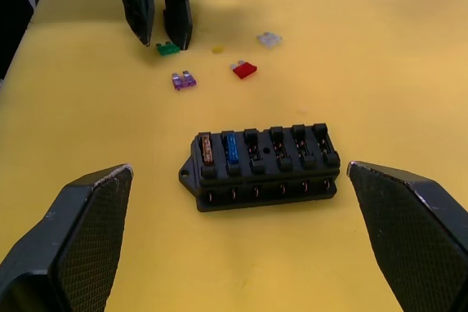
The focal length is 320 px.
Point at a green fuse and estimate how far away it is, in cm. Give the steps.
Location: (166, 49)
Endpoints: (157, 50), (178, 47)
Apparent span = √((178 - 157)² + (50 - 47)²) = 21 px
Real span ≈ 2.0 cm
Distance from the camera = focal length · real span / apparent span = 320 · 2.0 / 21 = 30.5 cm
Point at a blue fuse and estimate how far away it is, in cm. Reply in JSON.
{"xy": [231, 140], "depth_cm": 21.4}
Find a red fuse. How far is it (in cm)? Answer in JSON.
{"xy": [243, 69], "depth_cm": 29.7}
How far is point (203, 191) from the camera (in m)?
0.210
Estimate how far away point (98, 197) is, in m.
0.075
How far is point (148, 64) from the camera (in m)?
0.290
